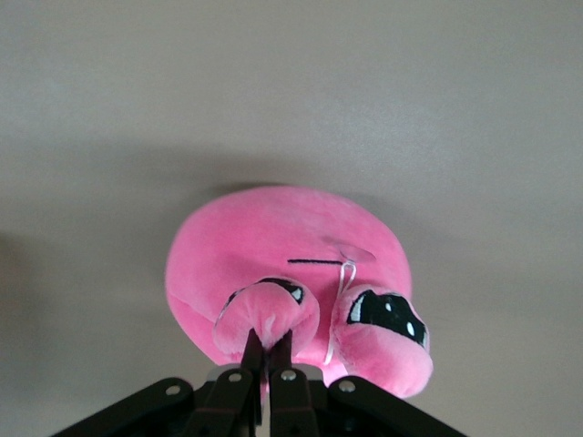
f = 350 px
<question>I'd like the distance from the camera to the toy at (292, 238). (Unit: millimeters) Answer in a sentence.</question>
<answer>It's roughly 288 mm from the lens.</answer>
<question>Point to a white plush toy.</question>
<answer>This photo doesn't show any white plush toy.</answer>
<question>Could you tell me how far apart the point at (540, 227) and the point at (55, 418) really are, in millimeters? Tell me briefly.</question>
<answer>Just about 552 mm.</answer>
